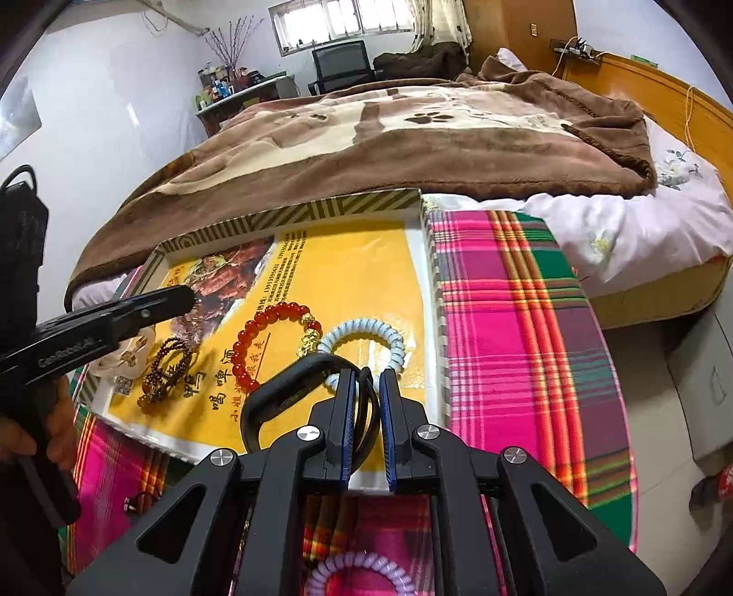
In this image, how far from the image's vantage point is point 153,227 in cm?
47.9

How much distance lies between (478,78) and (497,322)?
1750mm

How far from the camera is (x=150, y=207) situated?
20.23 inches

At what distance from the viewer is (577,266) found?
29.8 cm

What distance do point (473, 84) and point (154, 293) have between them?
65.97 inches

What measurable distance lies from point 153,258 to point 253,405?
0.287 meters

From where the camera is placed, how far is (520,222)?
0.233 meters

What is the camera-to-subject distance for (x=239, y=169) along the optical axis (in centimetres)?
58.4

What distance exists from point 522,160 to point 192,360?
0.607 meters

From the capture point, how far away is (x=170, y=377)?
187mm

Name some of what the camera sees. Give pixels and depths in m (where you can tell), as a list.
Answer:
- black band [293,394]
- tray [321,211]: 0.258 m
- purple coil hair tie [353,573]
- dark bead bracelet [167,362]

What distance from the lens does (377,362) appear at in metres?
0.170

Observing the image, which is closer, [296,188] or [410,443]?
[410,443]

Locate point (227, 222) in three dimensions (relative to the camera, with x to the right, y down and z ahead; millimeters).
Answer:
(-150, -93, 272)

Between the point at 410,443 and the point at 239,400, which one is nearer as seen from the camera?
the point at 410,443

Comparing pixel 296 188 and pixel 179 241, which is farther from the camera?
pixel 296 188

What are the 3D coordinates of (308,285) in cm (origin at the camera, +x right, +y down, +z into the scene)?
(-4.5, -1.8, 22.5)

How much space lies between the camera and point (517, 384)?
0.145 m
